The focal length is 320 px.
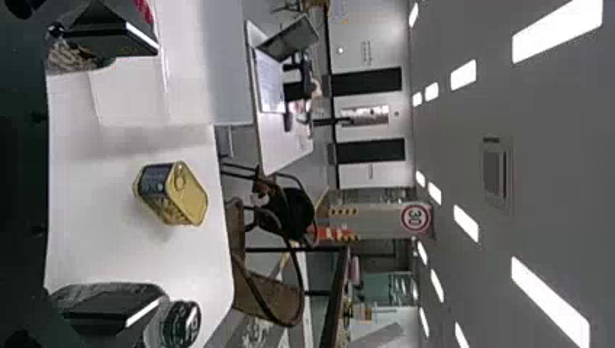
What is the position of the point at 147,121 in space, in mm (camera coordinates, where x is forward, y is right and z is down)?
(325, -171, -54)

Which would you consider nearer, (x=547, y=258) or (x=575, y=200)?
(x=575, y=200)

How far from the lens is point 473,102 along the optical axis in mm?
4314

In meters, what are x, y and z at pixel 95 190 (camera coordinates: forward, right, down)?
(0.333, -0.231, 0.019)

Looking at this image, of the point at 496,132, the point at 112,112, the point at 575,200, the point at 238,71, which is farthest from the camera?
the point at 496,132

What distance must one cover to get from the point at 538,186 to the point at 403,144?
537.7cm

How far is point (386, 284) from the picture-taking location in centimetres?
898.8

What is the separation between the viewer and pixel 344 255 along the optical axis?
1.873 metres

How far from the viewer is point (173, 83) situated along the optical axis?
0.493m

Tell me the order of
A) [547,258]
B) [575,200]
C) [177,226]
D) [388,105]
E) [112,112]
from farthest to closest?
[388,105]
[547,258]
[575,200]
[177,226]
[112,112]

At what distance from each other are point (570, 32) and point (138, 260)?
10.497ft

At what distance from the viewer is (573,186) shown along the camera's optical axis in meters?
2.465

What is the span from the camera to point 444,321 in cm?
623.4

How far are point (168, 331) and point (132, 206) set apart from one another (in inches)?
7.56

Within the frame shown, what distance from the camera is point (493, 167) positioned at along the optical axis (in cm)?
384.2

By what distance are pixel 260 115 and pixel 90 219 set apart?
37.24 inches

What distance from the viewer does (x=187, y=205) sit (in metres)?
0.422

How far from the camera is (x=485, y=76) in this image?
390.5 cm

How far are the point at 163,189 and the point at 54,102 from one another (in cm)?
13.9

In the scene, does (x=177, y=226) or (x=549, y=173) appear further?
(x=549, y=173)

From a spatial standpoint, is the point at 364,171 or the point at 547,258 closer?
the point at 547,258

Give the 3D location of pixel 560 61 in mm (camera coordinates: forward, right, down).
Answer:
(2532, 2019, -904)

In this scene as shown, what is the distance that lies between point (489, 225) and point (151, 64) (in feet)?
14.853
